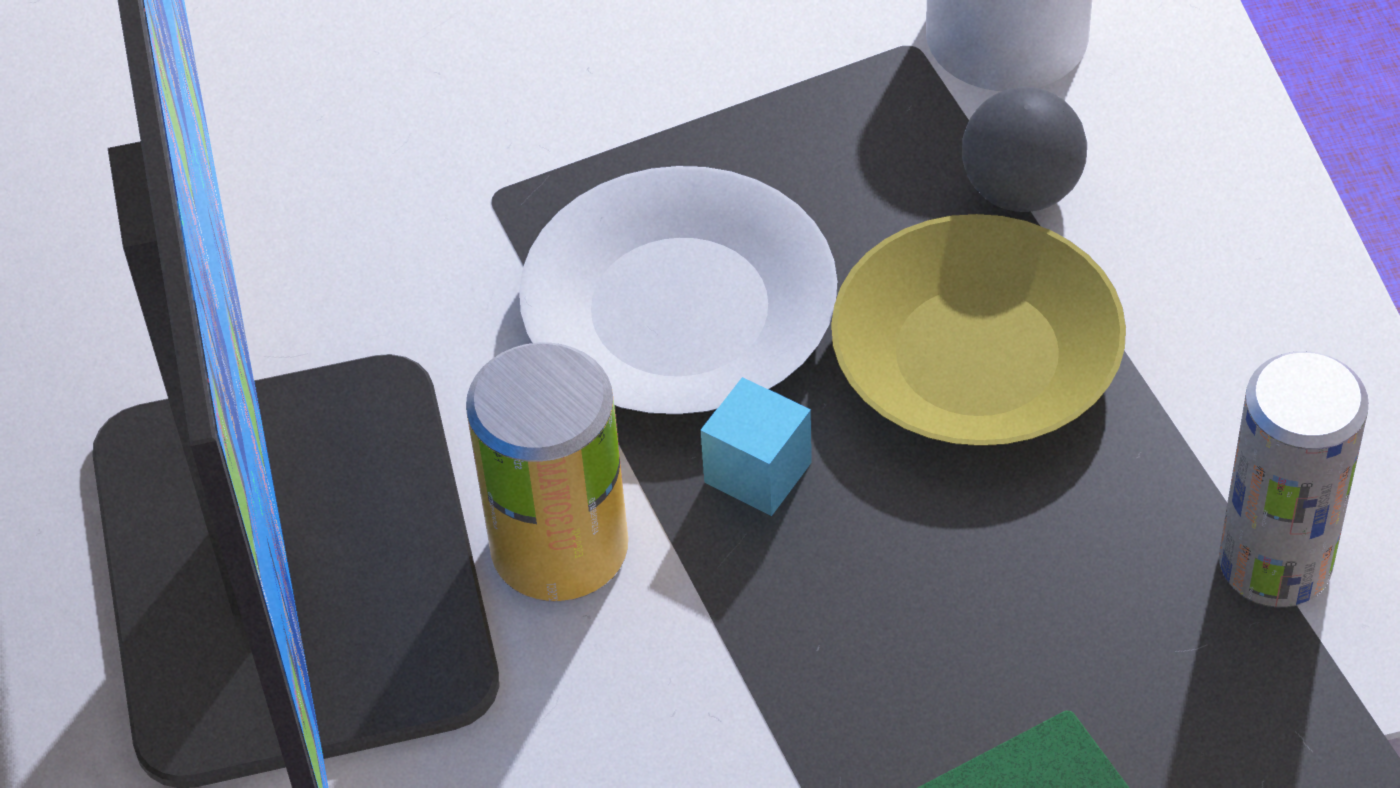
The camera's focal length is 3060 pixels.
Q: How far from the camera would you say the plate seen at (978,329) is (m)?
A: 1.53 m
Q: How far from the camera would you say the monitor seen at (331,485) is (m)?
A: 1.48 m
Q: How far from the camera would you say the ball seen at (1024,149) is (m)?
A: 1.53 m
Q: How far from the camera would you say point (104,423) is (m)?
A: 1.51 m
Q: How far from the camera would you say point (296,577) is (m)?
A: 1.45 m
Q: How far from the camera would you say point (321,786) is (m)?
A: 1.17 m
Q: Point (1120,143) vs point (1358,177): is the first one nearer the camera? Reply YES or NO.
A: YES
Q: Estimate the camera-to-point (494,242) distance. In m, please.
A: 1.58 m
